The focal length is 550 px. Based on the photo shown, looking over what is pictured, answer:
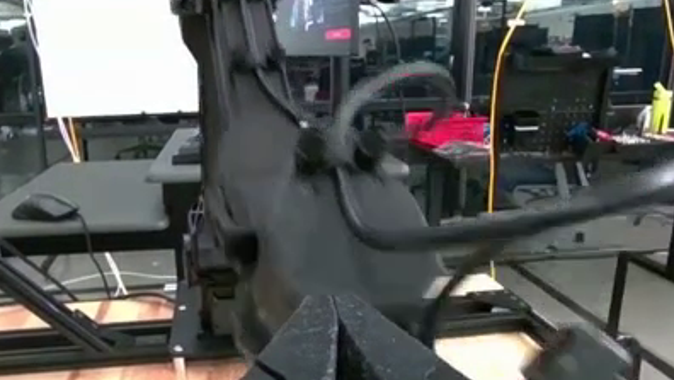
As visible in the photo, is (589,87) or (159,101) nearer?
(589,87)

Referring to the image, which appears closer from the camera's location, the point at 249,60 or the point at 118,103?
the point at 249,60

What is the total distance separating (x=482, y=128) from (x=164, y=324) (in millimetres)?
2115

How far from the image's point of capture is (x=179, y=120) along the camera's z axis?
2806mm

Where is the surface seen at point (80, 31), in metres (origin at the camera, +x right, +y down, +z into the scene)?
(-1.265, -0.782, 2.650)

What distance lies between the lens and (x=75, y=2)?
262.3 cm

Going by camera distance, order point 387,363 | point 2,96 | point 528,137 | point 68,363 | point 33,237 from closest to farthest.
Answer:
1. point 387,363
2. point 68,363
3. point 33,237
4. point 528,137
5. point 2,96

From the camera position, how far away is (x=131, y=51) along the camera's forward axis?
2.69 m

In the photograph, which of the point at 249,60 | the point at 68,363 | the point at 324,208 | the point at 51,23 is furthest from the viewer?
the point at 51,23

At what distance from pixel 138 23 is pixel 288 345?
9.477ft

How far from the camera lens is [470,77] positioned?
3611 millimetres

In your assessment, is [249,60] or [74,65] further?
[74,65]

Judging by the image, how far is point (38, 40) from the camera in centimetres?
263.8

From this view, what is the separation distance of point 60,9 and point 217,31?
2.71 meters

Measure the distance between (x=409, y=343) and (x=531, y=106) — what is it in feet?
7.43

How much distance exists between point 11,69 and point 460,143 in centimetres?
247.4

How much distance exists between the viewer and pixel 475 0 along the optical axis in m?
3.52

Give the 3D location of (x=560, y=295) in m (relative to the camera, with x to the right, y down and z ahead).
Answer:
(1.085, 0.520, 2.793)

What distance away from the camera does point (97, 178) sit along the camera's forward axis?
1.16m

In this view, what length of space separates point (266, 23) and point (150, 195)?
73.7 cm

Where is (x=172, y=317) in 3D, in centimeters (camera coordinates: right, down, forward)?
(-19.8, 15.3, 64.2)

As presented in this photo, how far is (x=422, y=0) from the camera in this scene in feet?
11.70

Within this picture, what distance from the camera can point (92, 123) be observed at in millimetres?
2798
